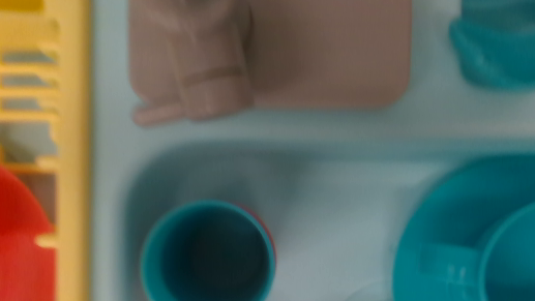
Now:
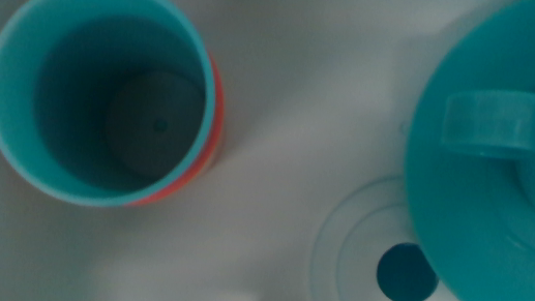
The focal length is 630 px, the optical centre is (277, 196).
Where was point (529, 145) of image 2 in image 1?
[469, 283]
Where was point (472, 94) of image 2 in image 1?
[435, 247]
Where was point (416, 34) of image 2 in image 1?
[402, 185]
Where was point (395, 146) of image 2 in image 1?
[387, 260]
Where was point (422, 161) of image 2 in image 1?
[405, 275]
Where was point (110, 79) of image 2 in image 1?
[198, 226]
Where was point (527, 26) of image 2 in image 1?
[476, 186]
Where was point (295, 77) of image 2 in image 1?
[318, 212]
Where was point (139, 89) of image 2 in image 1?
[214, 227]
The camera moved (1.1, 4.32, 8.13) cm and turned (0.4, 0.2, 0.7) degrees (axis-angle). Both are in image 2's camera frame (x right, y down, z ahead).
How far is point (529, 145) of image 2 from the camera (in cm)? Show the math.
In image 1: (469, 283)
Lens distortion: small
With the camera's turn undone = (469, 283) rotated by (-0.4, -0.2, -0.7) degrees = (468, 285)
Disparity in y = 285 - 145 = 140 px
Pixels from centre = 285 - 196 = 89 px
Depth = (focal length * move down - pixels from centre * move ahead) / disparity = (630 * 4.32 - 89 * 8.13) / 140 = (2721.6 - 723.57) / 140 = 1998.03 / 140 = 14.3 cm
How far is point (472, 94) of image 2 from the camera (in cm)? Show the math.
In image 1: (435, 247)
Lens distortion: small
With the camera's turn undone = (435, 247) rotated by (-0.4, -0.2, -0.7) degrees = (433, 249)
Disparity in y = 249 - 94 = 155 px
Pixels from centre = 249 - 196 = 53 px
Depth = (focal length * move down - pixels from centre * move ahead) / disparity = (630 * 4.32 - 53 * 8.13) / 155 = (2721.6 - 430.89) / 155 = 2290.71 / 155 = 14.8 cm
